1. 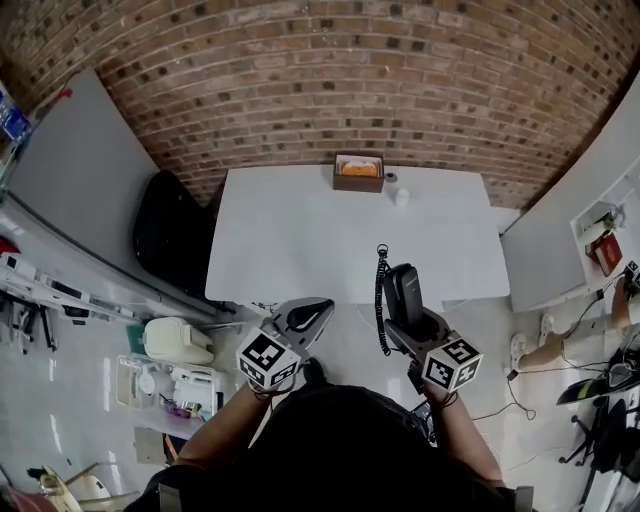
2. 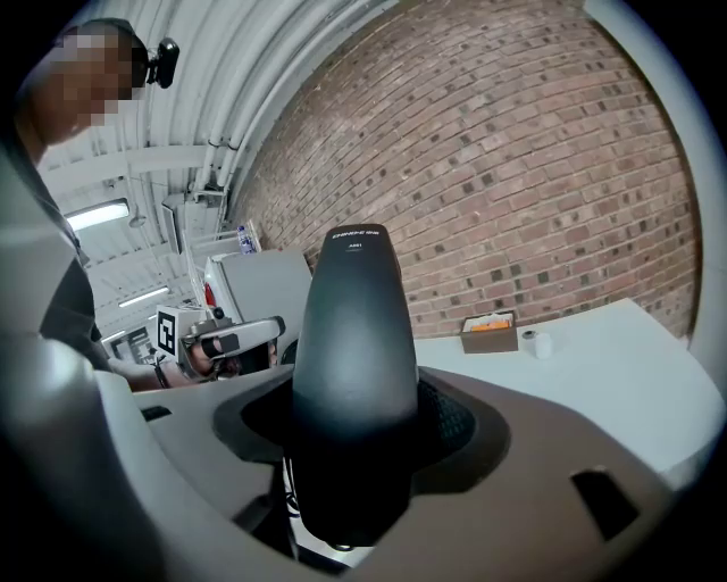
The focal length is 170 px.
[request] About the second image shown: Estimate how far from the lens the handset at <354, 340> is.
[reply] 8.4 cm
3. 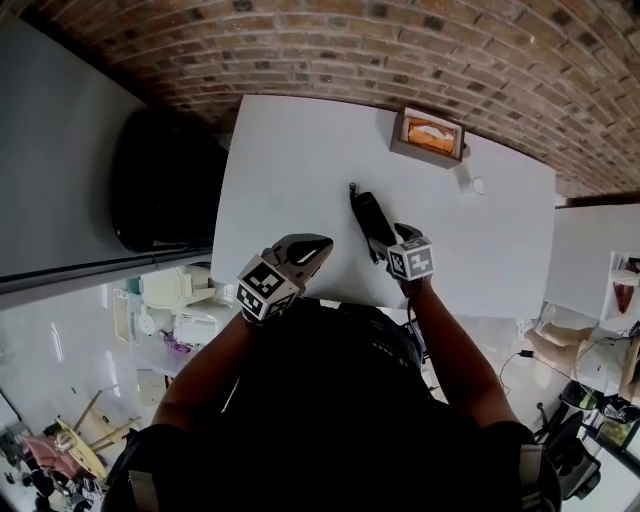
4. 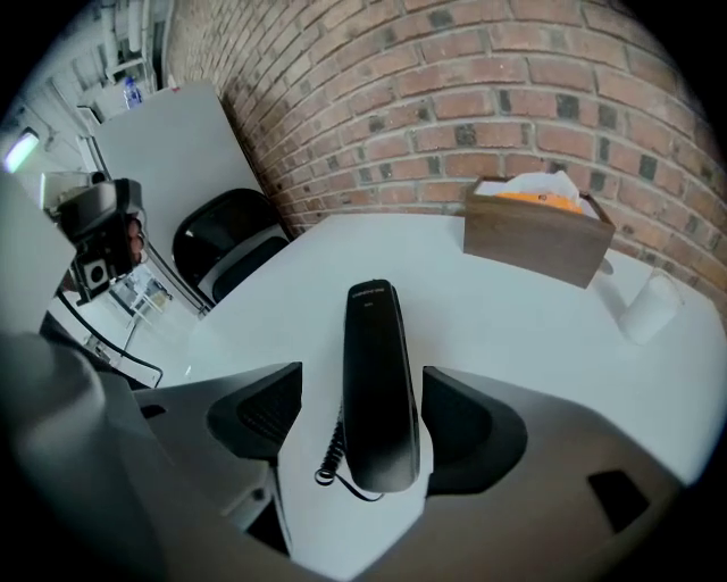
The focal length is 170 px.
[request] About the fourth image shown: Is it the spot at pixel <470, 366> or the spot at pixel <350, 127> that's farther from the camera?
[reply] The spot at pixel <350, 127>
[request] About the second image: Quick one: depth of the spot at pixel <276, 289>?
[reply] 88.6 cm
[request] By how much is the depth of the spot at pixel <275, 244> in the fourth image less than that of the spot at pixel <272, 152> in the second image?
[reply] 39.0 cm
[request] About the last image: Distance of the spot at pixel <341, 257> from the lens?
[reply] 36.8 cm
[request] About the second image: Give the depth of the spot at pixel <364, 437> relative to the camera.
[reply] 6.2 cm
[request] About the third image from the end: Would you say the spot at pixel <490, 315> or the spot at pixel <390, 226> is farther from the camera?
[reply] The spot at pixel <390, 226>
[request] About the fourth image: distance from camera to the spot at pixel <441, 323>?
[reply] 19.4 cm
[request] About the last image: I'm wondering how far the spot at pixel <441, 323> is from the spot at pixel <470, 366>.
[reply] 6.1 cm
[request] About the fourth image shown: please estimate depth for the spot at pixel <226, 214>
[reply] 50.2 cm
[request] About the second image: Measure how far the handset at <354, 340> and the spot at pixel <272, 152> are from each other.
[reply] 165.7 cm
